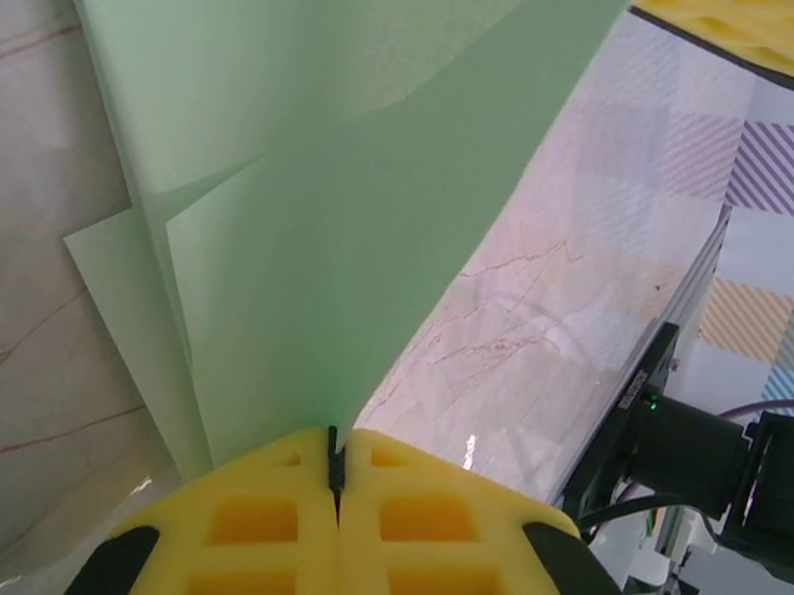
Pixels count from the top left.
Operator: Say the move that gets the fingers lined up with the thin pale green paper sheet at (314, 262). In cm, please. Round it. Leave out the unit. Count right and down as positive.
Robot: 0, -3
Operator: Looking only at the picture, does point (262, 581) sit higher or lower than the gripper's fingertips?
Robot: lower
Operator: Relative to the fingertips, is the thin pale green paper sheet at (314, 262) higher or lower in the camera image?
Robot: higher
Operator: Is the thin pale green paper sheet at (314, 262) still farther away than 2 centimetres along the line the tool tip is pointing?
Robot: nope
